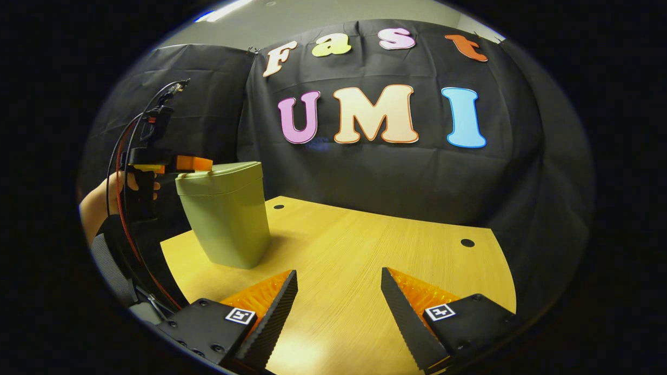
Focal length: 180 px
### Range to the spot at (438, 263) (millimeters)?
385 millimeters

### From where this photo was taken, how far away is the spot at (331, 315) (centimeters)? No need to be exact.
25 centimeters

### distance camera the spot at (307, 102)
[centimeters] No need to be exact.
81 centimeters

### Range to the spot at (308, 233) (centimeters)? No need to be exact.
59 centimeters

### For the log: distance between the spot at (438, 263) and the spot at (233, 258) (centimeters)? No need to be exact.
55 centimeters

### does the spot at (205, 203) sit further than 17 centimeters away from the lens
Yes

